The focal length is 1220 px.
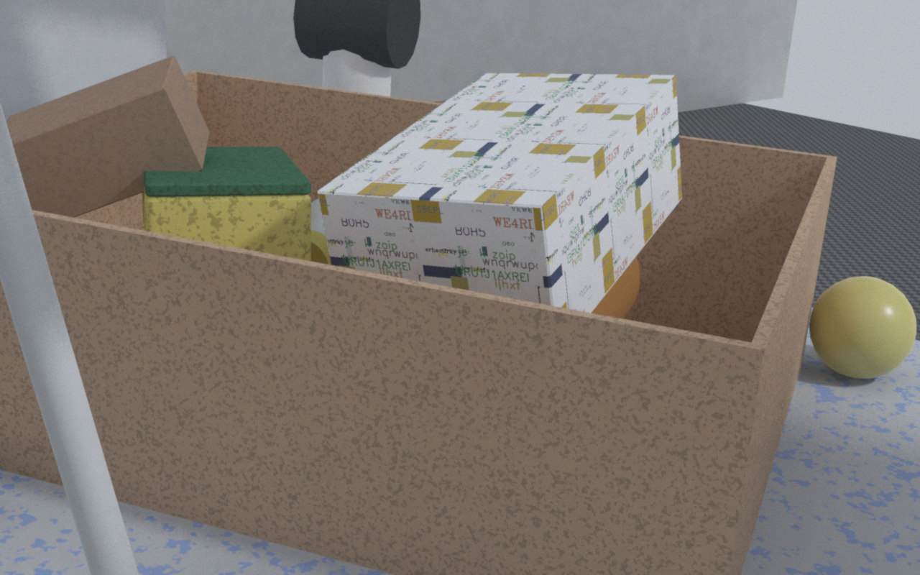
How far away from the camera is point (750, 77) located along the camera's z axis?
5573 millimetres

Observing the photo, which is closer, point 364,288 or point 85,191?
point 364,288

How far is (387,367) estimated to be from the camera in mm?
445

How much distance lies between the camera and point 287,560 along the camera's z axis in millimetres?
478

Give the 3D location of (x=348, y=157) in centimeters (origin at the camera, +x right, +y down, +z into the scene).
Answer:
(-6.9, -8.1, 75.8)

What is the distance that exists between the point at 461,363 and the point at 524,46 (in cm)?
426.7

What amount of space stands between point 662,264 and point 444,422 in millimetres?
297

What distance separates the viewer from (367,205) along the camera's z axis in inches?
18.83

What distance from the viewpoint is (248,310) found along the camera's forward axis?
0.459m

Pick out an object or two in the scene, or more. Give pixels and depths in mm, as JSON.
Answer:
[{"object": "box", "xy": [108, 139], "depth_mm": 557}]

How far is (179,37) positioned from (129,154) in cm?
324.3

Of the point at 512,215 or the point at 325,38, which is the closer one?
the point at 512,215

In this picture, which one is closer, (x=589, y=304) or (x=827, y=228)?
(x=589, y=304)

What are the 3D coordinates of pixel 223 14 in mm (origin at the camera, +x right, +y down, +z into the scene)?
(-721, -833, 3728)

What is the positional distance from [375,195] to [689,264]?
0.281 meters

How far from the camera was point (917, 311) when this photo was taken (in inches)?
121.84

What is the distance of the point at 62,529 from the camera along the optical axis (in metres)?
0.489

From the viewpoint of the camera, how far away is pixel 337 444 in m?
0.463
